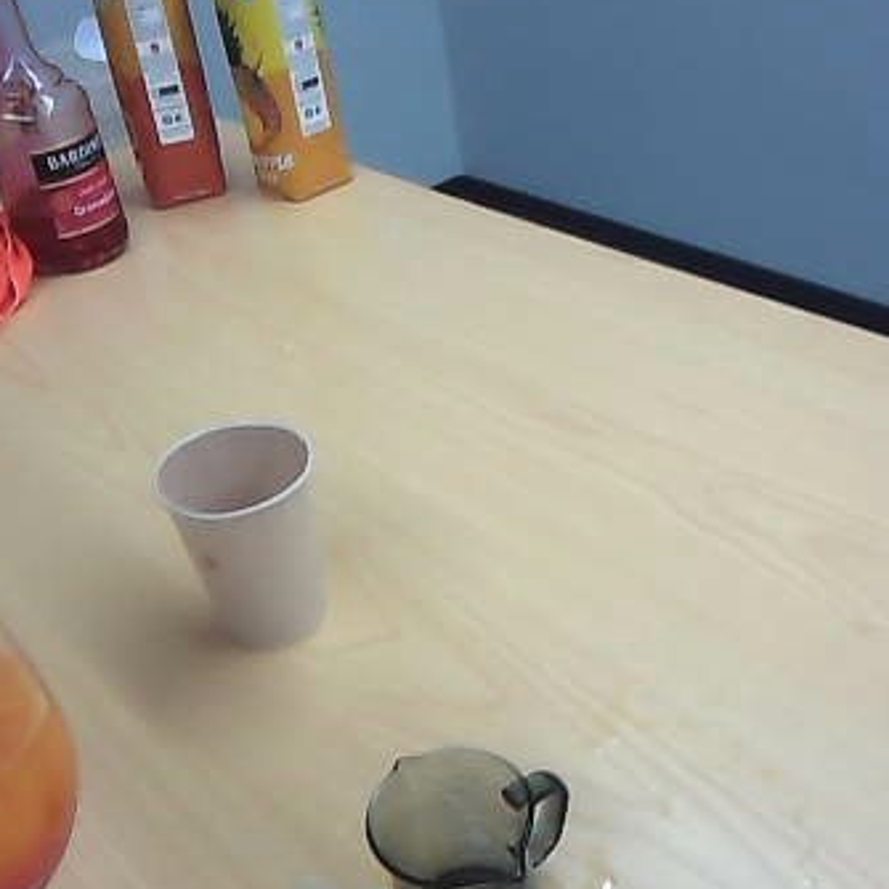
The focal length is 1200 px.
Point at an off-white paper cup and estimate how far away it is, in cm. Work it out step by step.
Location: (234, 484)
Edges: (230, 426), (252, 645)
Size in the image = sqrt((252 - 230)^2 + (645 - 426)^2) = 220 px
Actual size: about 10.6 cm
Distance from the camera = focal length * actual size / size in the image = 1200 * 10.6 / 220 = 57.8 cm
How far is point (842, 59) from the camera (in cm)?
193.9
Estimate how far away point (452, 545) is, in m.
0.635
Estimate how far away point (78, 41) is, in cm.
117.0
